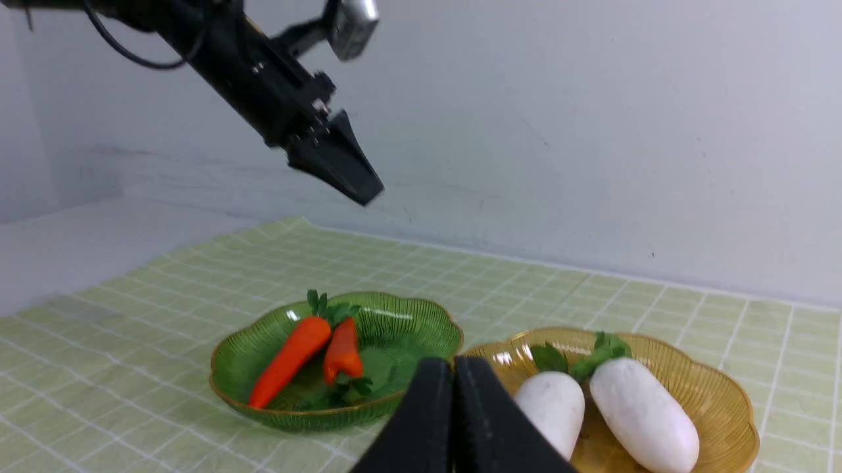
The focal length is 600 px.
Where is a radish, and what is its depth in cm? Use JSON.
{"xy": [650, 424], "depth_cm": 43.8}
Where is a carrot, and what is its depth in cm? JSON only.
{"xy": [343, 362], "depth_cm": 57.0}
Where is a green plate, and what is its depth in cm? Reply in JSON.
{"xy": [408, 329], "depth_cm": 66.4}
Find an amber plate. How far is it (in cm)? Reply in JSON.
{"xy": [708, 393], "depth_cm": 50.1}
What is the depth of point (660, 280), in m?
0.799
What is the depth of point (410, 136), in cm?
95.8
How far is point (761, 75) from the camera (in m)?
0.665
